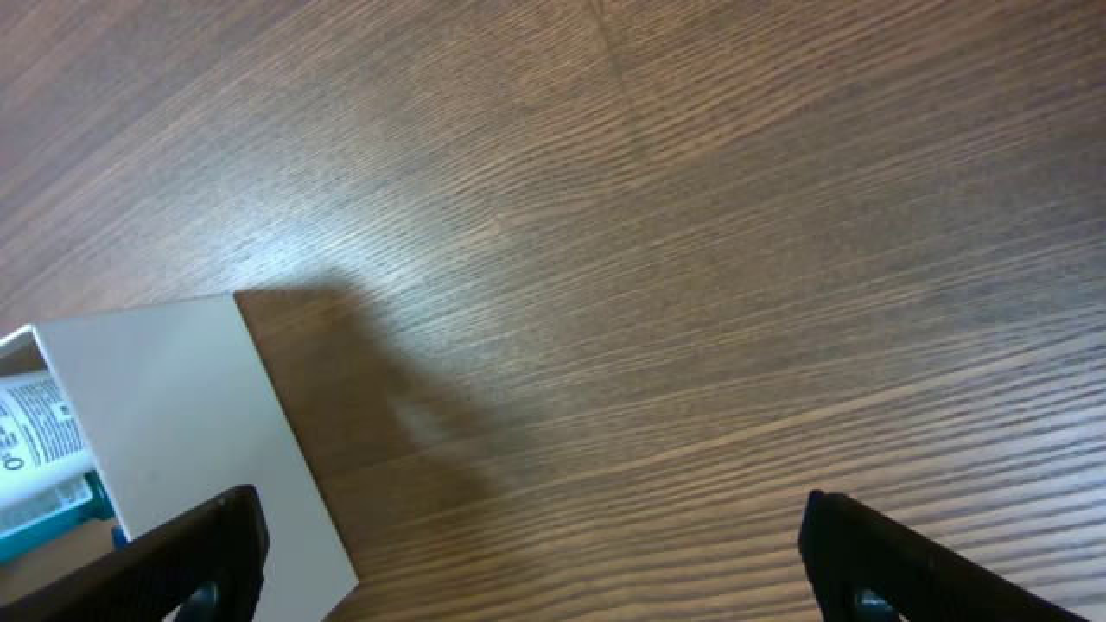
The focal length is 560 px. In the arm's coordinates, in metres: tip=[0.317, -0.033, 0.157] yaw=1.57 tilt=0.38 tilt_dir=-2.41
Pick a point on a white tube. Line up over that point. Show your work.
White tube: pixel (44, 450)
Going straight down, the gripper lands at: (645, 334)
Error right in the picture ≈ -0.247 m
Error up in the picture ≈ -0.048 m
Picture right, in the arm's axes = (cos(yaw), sin(yaw)) = (cos(1.57), sin(1.57)) = (0.001, 1.000)
Picture up, in the arm's axes = (-sin(yaw), cos(yaw)) = (-1.000, 0.001)
Move = error right · picture right + error up · picture up = -0.247 · (0.001, 1.000) + (-0.048) · (-1.000, 0.001) = (0.048, -0.247) m
New position = tip + move = (0.317, -0.033) + (0.048, -0.247) = (0.365, -0.280) m
Length of the move = √(0.048² + (-0.247)²) = 0.252 m
Lined up to begin with (within 0.02 m)? 0.252 ≥ 0.02, so no
